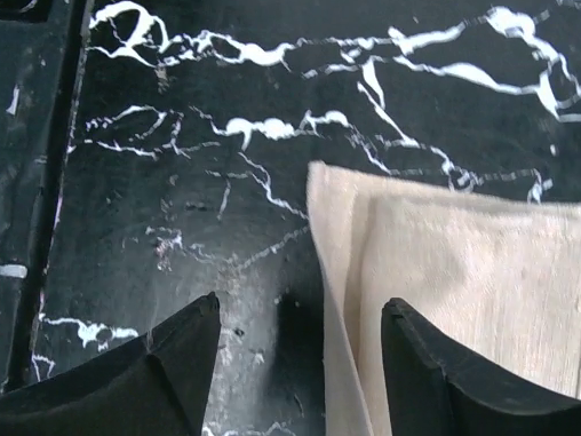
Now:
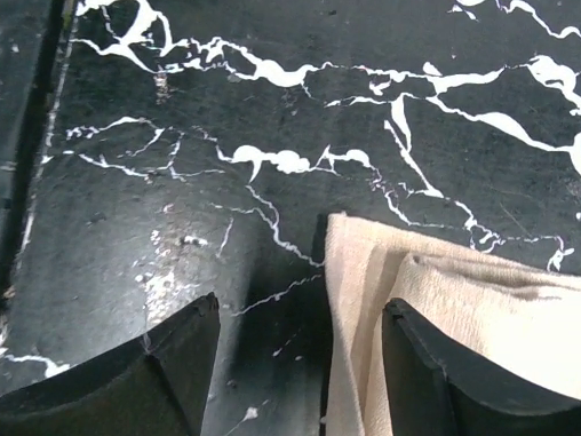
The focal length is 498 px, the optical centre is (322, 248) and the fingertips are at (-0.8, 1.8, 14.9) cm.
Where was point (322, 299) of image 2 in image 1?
[311, 248]
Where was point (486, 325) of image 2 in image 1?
[467, 255]
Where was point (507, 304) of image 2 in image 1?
[487, 235]
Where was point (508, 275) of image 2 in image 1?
[486, 207]
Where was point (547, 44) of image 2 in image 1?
out of view
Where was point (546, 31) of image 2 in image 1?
out of view
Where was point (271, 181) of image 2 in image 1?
[261, 147]
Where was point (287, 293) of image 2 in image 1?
[282, 245]
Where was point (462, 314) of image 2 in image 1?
[443, 247]
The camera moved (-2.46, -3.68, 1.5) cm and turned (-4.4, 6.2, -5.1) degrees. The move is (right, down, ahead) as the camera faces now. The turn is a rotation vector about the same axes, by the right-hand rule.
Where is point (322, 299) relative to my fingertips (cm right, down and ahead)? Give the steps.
Same point in image 1: (311, 248)
Lens distortion: small
With the camera's turn undone = (311, 248) rotated by (4.4, -6.2, 5.1) degrees = (258, 206)
Parallax in y = 206 - 299 = -93 px
Pixels from centre = 206 - 248 = -42 px
Depth = (focal length * move down - pixels from centre * move ahead) / parallax = (498 * (-3.68) - (-42) * 1.5) / (-93) = (-1832.64 - (-63)) / (-93) = -1769.64 / (-93) = 19.0 cm
Right of the camera = (x - centre x) * depth / focal length = (322 - 322) * 19.0 / 498 = 0.0 cm
Down from the camera = (y - centre y) * depth / focal length = (299 - 248) * 19.0 / 498 = 1.9 cm
From the fingertips = (right, down, depth) - fingertips = (0.0, 1.9, 19.0) - (-0.8, 1.8, 14.9) = (0.8, 0.1, 4.1) cm
If I closed now, would that point be between the fingertips? no
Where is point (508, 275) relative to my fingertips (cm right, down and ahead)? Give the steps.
Same point in image 1: (486, 207)
Lens distortion: small
With the camera's turn undone = (486, 207) rotated by (4.4, -6.2, 5.1) degrees = (434, 182)
Parallax in y = 182 - 275 = -93 px
Pixels from centre = 182 - 248 = -66 px
Depth = (focal length * move down - pixels from centre * move ahead) / parallax = (498 * (-3.68) - (-66) * 1.5) / (-93) = (-1832.64 - (-99)) / (-93) = -1733.64 / (-93) = 18.6 cm
Right of the camera = (x - centre x) * depth / focal length = (508 - 322) * 18.6 / 498 = 6.9 cm
Down from the camera = (y - centre y) * depth / focal length = (275 - 248) * 18.6 / 498 = 1.0 cm
From the fingertips = (right, down, depth) - fingertips = (6.9, 1.0, 18.6) - (-0.8, 1.8, 14.9) = (7.7, -0.8, 3.7) cm
If I closed now, would that point be between the fingertips? no
